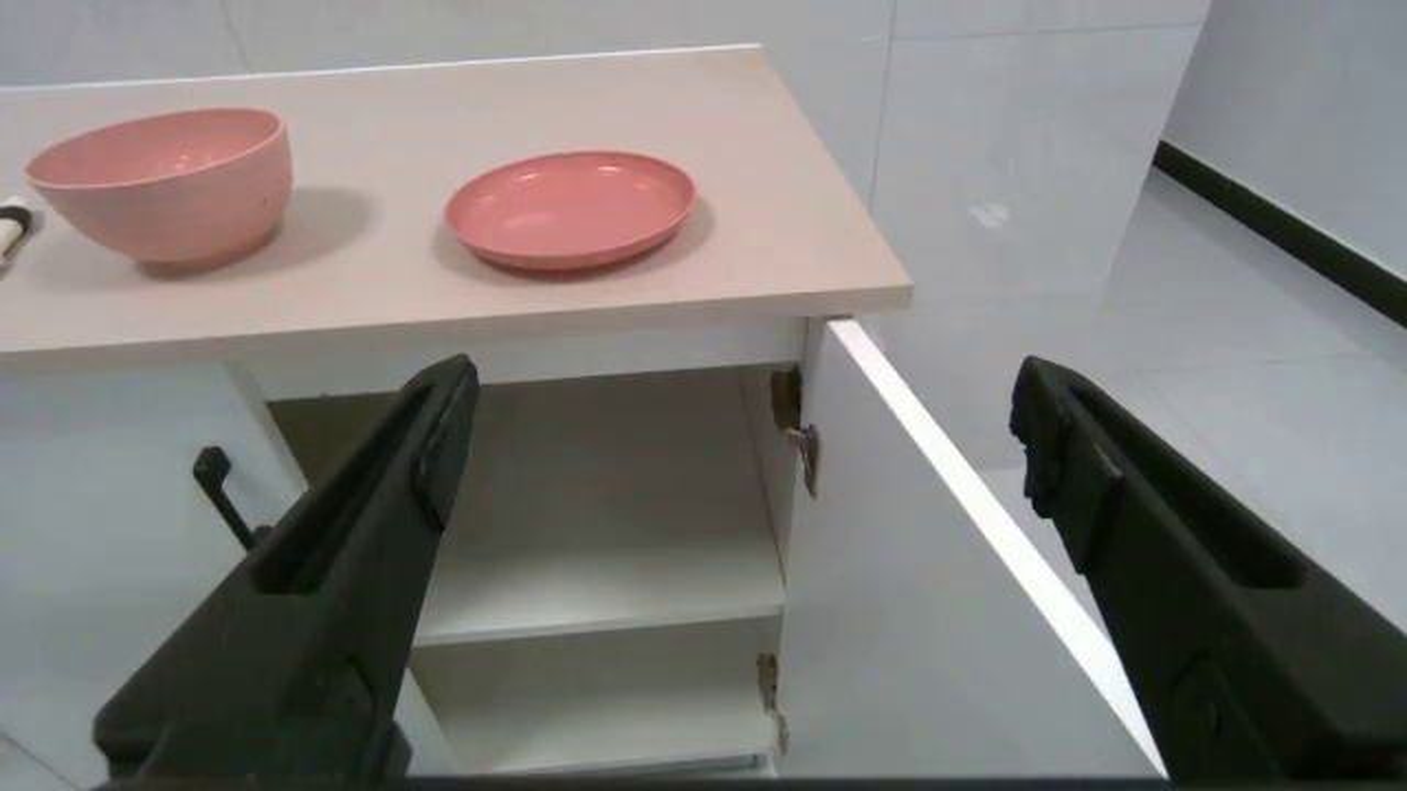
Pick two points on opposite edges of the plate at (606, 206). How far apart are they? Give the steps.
True size ≈ 16.3 cm
Edges: (450, 226), (694, 195)
Apparent size = √((694 − 450)² + (226 − 195)²) = 246 px
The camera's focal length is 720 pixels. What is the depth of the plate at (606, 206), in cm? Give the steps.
Depth = focal length × true size ÷ apparent size = 720 × 16.3 ÷ 246 = 47.7 cm
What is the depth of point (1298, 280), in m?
1.679
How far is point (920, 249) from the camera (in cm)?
111.3
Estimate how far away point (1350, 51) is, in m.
1.550
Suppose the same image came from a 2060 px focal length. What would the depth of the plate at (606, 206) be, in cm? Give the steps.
Depth = focal length × true size ÷ apparent size = 2060 × 16.3 ÷ 246 = 136.5 cm
